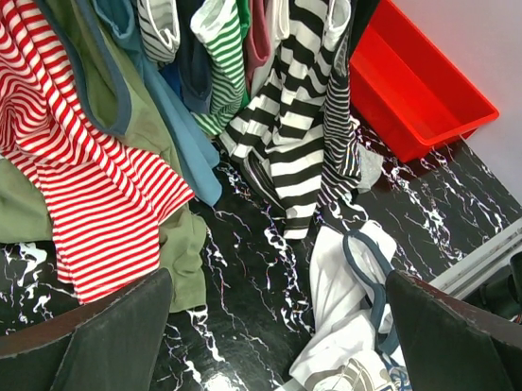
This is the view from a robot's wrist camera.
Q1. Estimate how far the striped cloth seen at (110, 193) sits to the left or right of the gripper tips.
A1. 206 mm to the left

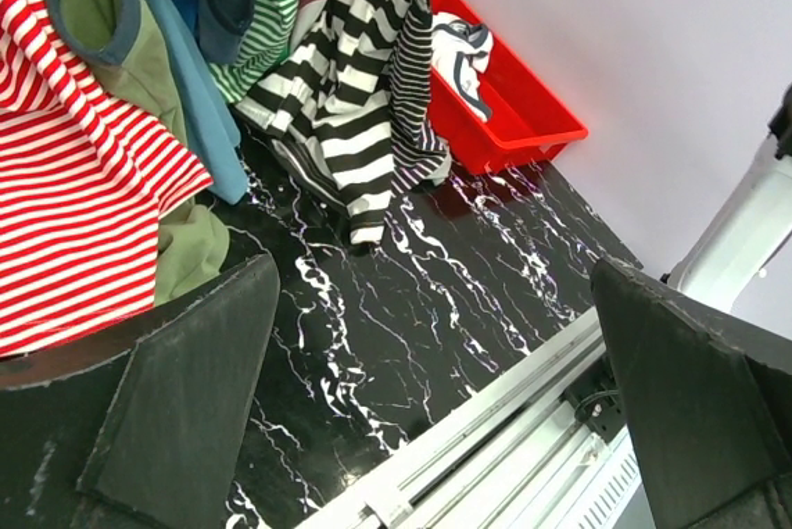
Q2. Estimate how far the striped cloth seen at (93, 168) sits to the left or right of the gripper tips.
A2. 244 mm to the left

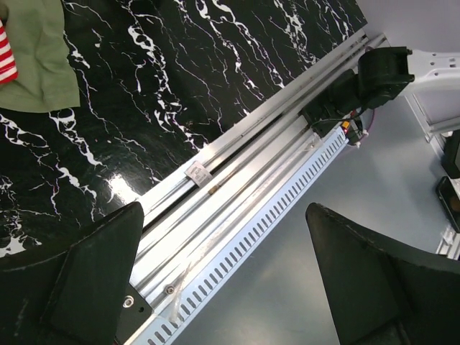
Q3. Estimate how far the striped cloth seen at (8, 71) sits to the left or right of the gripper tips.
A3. 225 mm to the left

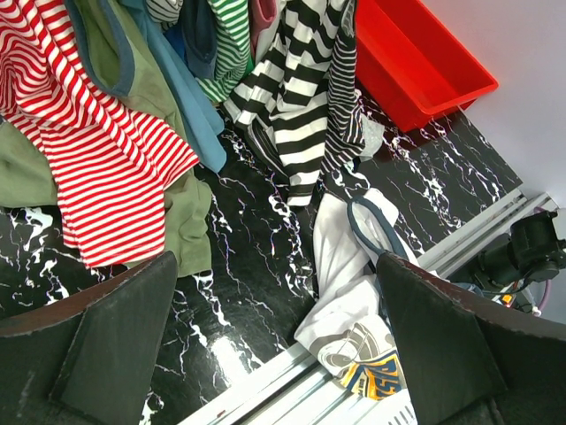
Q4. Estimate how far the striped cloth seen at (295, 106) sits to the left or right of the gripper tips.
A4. 17 mm to the right

